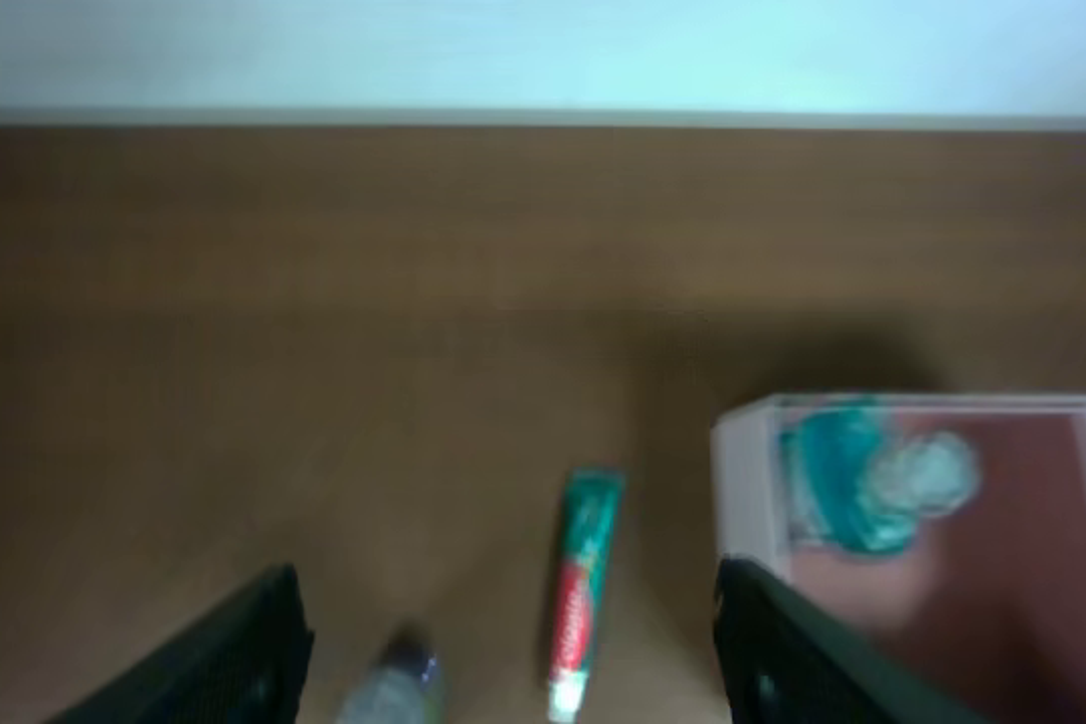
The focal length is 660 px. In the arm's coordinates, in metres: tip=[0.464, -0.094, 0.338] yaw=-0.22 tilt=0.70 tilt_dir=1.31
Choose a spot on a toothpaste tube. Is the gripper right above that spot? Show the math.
Toothpaste tube: pixel (594, 489)
Spot straight below the gripper: (499, 538)
Offset right in the picture: about 0.061 m
Offset up in the picture: about 0.032 m
Picture right, in the arm's axes = (cos(yaw), sin(yaw)) = (cos(-0.22), sin(-0.22)) = (0.976, -0.218)
Picture up, in the arm's axes = (-sin(yaw), cos(yaw)) = (0.218, 0.976)
Move = offset right * picture right + offset up * picture up = 0.061 * (0.976, -0.218) + 0.032 * (0.218, 0.976) = (0.067, 0.018) m
Target = tip + move = (0.464, -0.094) + (0.067, 0.018) = (0.531, -0.076) m
Distance to move = sqrt(0.067^2 + 0.018^2) = 0.069 m
Lined up (within 0.02 m)? 0.069 >= 0.02, so no
